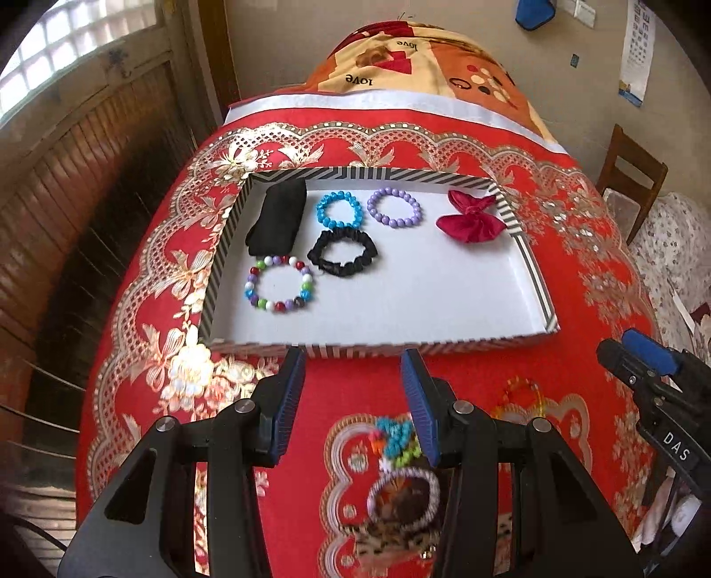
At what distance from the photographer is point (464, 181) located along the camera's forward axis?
12.74 inches

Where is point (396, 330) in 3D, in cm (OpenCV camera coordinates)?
(4.0, 3.5, 24.4)

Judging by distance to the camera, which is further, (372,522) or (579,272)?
(579,272)

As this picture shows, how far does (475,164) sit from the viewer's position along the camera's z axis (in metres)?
0.381

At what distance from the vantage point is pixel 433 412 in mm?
77

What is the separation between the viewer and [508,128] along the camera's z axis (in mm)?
387

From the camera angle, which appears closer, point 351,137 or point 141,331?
point 141,331

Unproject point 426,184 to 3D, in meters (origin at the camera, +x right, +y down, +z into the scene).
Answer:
(0.098, -0.140, 0.331)

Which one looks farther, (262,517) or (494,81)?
(494,81)

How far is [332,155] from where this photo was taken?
1.221 ft

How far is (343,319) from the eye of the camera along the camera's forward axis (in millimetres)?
248

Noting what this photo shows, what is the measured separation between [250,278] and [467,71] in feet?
2.085

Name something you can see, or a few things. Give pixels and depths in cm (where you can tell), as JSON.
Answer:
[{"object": "red floral cloth", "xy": [591, 249]}, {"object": "multicolored bead bracelet", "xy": [281, 285]}, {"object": "striped tray", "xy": [529, 262], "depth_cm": 25.5}]

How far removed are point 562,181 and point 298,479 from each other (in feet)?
2.016

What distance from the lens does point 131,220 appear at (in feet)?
1.271

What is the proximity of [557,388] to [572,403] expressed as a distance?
0.030 m

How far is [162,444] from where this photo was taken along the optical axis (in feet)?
0.183

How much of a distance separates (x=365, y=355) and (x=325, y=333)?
0.045m
